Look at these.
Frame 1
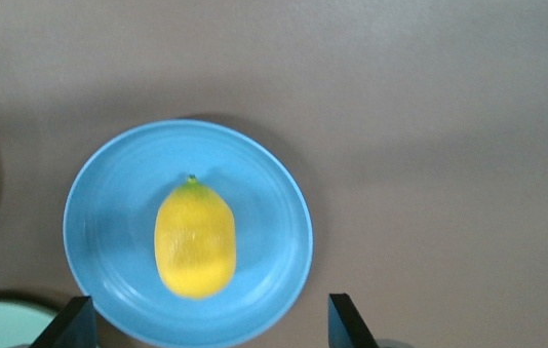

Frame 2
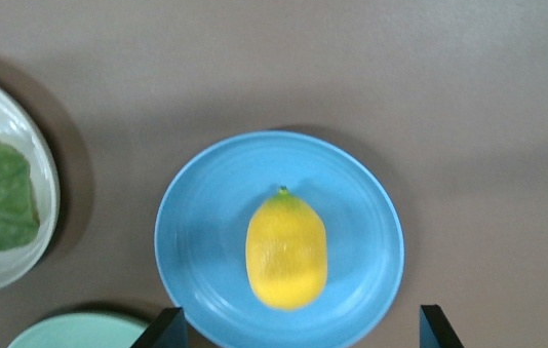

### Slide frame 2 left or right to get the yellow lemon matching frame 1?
left

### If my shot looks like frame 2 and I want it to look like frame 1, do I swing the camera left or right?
right

